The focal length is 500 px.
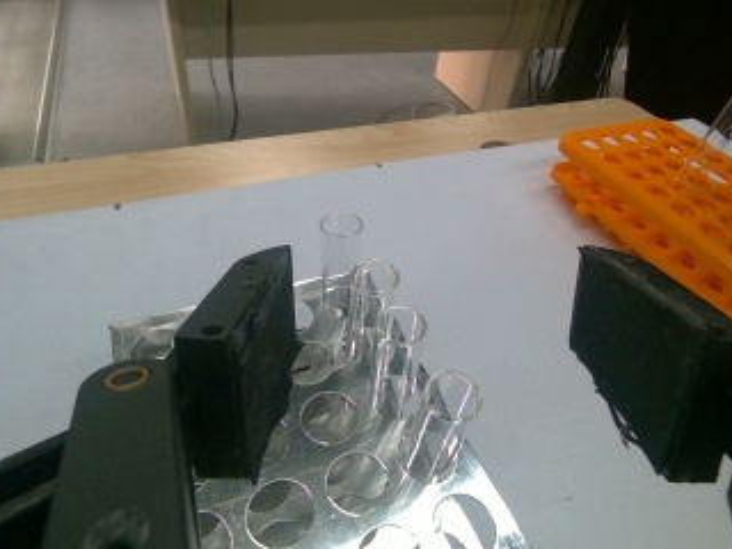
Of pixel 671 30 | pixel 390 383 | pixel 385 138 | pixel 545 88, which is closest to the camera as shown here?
pixel 390 383

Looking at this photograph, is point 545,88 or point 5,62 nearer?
point 545,88

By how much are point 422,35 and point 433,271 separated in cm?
141.1

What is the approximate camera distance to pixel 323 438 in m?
0.157

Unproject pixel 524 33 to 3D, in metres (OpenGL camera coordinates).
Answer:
(0.527, 0.800, -1.621)

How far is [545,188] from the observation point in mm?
412

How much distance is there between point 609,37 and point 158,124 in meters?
1.477

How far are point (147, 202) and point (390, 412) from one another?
26.6cm

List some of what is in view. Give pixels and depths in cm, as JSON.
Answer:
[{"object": "tube", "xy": [726, 126], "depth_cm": 30.3}, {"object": "metal rack", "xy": [357, 470], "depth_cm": 15.0}, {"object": "orange rack", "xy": [703, 218], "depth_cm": 31.4}]

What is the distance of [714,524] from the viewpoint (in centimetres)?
21.9

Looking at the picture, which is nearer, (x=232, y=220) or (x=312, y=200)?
(x=232, y=220)

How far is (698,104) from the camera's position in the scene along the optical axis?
1.135 meters

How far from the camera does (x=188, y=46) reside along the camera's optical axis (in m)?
1.371

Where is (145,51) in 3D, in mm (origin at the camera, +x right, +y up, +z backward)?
(-995, 1006, -2265)

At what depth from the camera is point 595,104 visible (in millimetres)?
606

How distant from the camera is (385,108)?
6.606ft

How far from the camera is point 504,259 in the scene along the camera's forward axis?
0.342m

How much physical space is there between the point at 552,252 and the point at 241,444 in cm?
31.9
